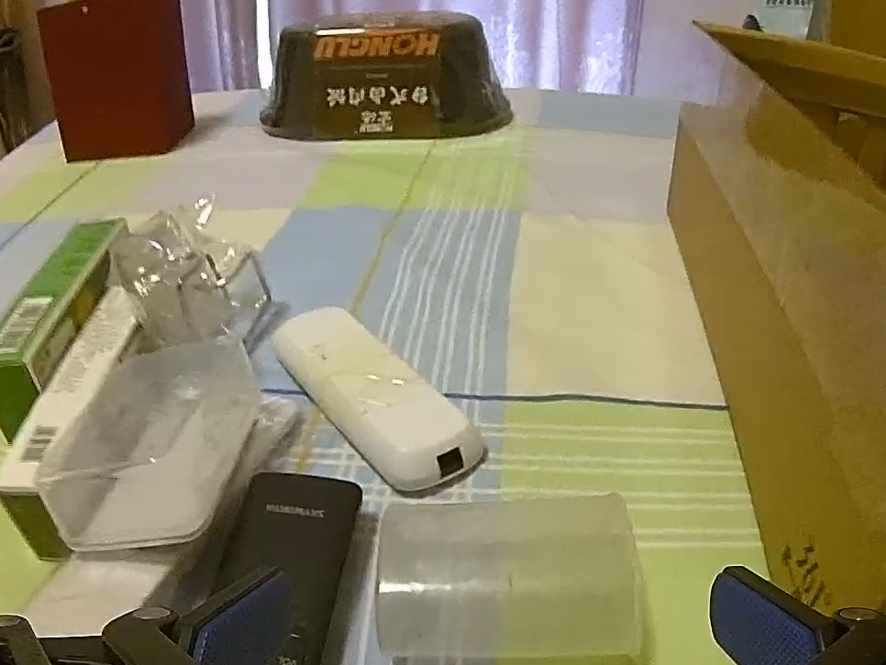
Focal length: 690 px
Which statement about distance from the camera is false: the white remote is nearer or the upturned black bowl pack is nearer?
the upturned black bowl pack is nearer

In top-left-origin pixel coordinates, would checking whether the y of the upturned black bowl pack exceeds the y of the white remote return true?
no

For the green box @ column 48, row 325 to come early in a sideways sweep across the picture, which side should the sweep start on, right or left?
left

